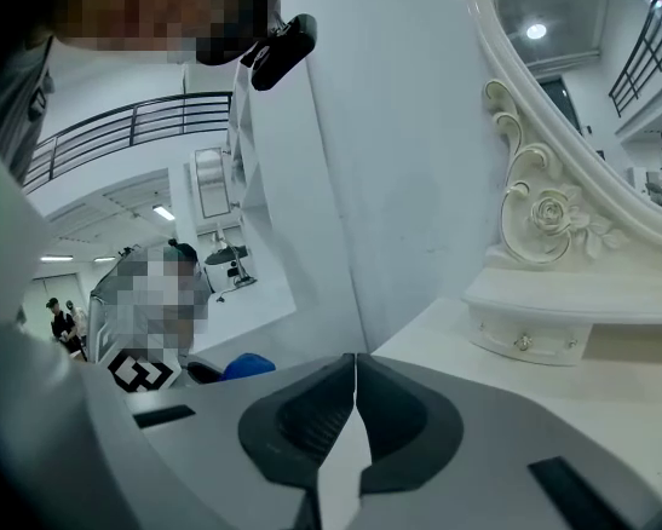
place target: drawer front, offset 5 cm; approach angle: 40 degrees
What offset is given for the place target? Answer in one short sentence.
The offset given for the place target is 5 cm.

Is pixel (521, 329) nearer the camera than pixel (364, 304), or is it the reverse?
pixel (521, 329)

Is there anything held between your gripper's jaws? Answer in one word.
No

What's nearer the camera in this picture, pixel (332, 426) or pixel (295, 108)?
pixel (332, 426)

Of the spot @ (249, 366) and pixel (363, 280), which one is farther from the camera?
pixel (363, 280)

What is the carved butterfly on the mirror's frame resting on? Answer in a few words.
The carving is a flower, not a butterfly.

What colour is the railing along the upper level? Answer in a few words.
It's black.

